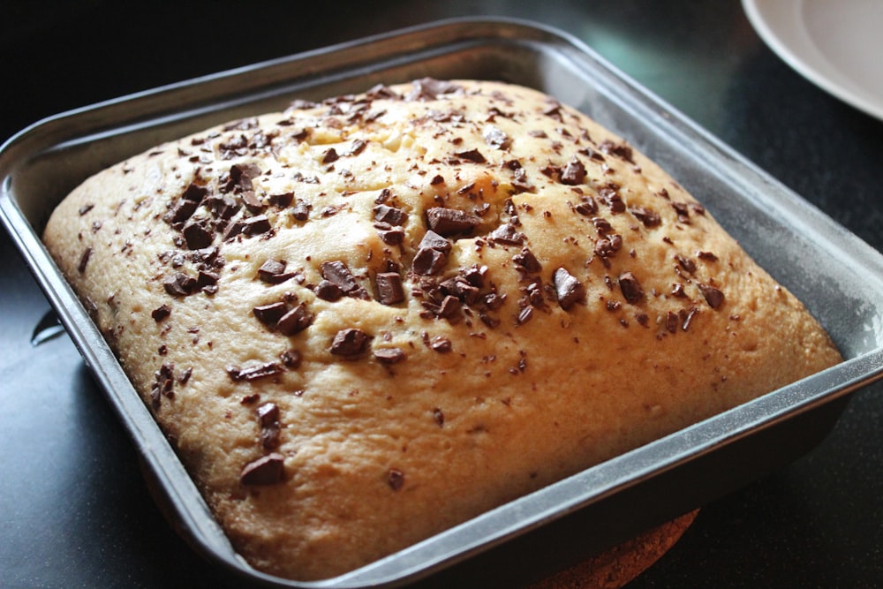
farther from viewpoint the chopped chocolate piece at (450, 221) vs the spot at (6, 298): spot at (6, 298)
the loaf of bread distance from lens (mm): 401
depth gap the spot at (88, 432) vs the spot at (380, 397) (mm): 76
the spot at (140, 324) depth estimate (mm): 409
